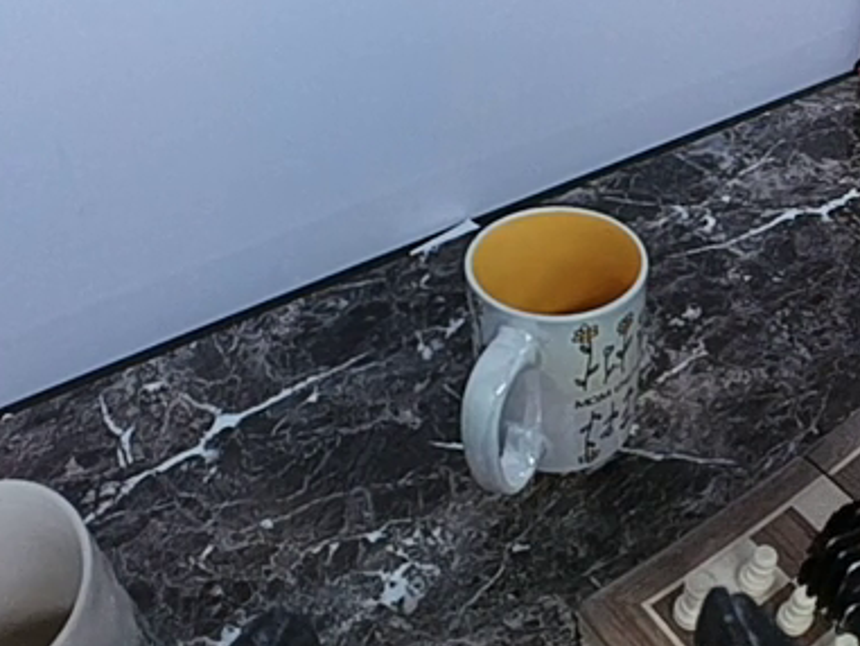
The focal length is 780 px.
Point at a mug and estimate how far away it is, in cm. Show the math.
Position in the image: (551, 272)
Opposite edges: (550, 470), (558, 205)
Size in the image = √((558 − 550)² + (470 − 205)²) = 265 px
True size ≈ 13.9 cm
Depth = focal length × true size ÷ size in the image = 780 × 13.9 ÷ 265 = 40.9 cm
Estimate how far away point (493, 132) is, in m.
0.606
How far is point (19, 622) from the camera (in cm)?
25.2
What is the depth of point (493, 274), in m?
0.391
